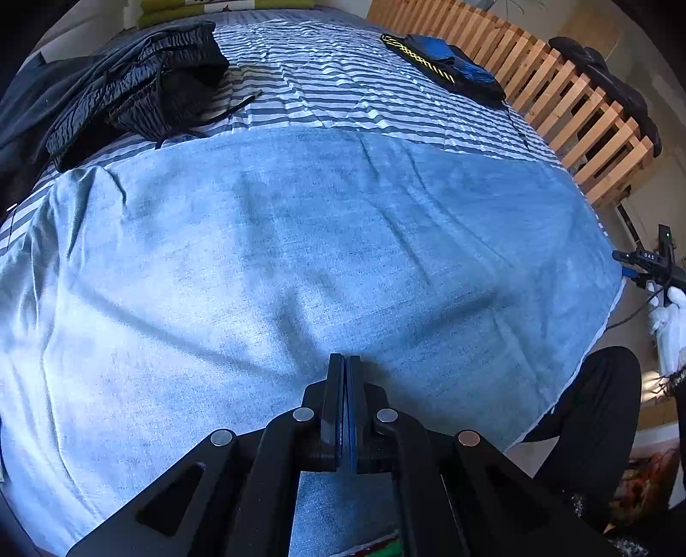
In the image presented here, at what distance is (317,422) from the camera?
72 mm

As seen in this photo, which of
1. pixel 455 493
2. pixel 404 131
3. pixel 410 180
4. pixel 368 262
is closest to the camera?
pixel 455 493

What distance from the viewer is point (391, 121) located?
0.769 feet

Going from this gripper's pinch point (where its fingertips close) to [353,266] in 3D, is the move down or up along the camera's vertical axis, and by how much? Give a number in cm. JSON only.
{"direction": "up", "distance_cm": 4.7}

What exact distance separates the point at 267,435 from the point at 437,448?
0.157ft

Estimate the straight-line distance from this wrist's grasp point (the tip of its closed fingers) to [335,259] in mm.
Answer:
51

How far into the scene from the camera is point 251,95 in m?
0.21

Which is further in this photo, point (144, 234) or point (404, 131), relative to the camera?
point (404, 131)

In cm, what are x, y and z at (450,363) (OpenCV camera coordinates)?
(5.7, 3.8, 12.6)

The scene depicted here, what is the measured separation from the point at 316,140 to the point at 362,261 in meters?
0.09

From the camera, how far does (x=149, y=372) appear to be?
3.65 inches

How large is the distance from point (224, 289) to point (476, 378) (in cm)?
13.7

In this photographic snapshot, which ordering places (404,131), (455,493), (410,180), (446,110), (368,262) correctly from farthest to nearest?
(446,110)
(404,131)
(410,180)
(368,262)
(455,493)

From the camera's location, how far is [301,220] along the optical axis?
0.14 metres

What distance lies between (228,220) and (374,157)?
112 mm

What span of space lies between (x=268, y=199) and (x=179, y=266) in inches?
2.44

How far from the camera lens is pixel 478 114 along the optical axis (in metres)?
0.33

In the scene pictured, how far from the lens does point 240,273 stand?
120 mm

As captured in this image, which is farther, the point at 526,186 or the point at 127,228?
the point at 526,186

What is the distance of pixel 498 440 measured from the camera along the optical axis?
11.0 cm

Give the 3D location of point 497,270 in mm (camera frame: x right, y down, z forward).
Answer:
(109, -14, 163)

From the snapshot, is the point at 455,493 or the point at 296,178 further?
the point at 296,178

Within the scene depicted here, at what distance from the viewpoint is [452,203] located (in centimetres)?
18.7

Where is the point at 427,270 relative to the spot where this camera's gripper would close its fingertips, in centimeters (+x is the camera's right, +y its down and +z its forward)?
(4.9, -4.6, 1.5)

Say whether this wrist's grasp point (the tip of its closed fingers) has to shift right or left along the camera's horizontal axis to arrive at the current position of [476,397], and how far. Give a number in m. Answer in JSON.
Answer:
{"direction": "right", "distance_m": 0.072}

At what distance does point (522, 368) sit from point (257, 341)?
0.16 m

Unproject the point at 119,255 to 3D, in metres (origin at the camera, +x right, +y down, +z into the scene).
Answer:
(-0.122, -0.019, 0.107)
